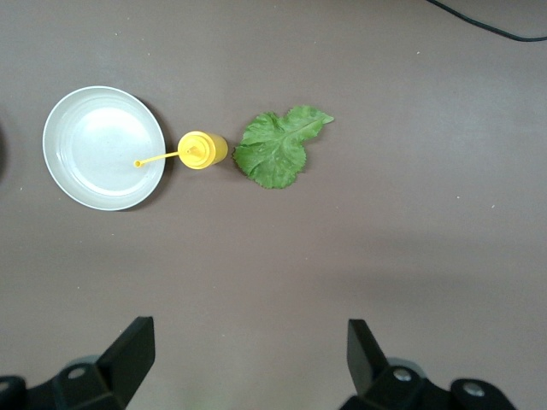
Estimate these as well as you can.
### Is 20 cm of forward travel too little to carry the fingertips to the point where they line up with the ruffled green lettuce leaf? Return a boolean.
true

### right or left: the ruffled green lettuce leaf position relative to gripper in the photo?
right

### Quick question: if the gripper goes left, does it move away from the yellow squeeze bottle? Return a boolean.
false

